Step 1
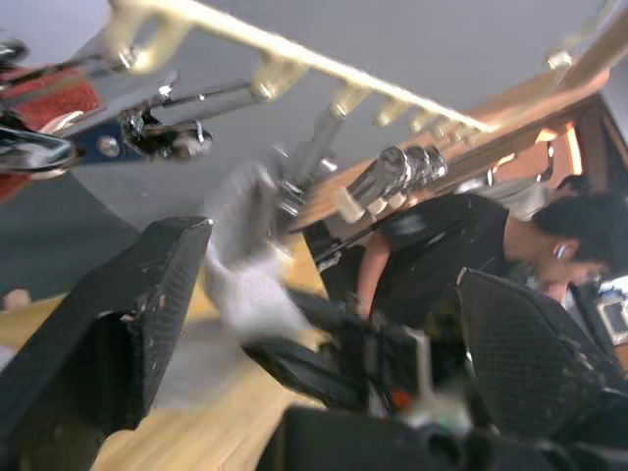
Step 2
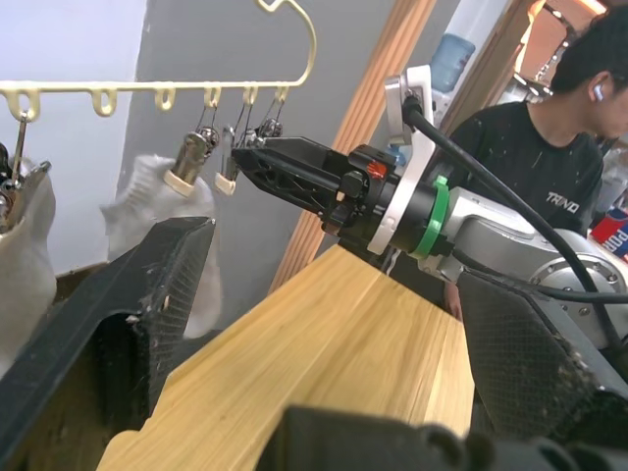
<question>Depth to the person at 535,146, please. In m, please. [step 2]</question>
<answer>0.88 metres.</answer>
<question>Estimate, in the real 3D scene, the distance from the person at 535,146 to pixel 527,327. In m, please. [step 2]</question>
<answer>0.96 metres.</answer>
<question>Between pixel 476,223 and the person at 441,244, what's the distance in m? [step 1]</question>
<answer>0.11 metres.</answer>
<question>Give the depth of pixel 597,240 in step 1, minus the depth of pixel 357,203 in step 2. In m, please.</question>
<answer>0.66 metres.</answer>
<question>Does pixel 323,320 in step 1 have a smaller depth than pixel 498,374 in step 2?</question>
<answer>No.</answer>
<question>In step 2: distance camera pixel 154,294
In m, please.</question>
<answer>0.06 metres.</answer>
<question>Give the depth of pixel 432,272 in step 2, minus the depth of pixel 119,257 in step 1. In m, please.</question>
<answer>0.18 metres.</answer>
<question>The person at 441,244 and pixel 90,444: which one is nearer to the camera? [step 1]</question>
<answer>Pixel 90,444.</answer>
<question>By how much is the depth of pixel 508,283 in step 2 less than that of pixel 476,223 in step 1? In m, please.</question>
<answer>0.92 metres.</answer>
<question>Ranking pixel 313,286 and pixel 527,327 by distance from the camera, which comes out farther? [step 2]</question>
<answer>Pixel 313,286.</answer>
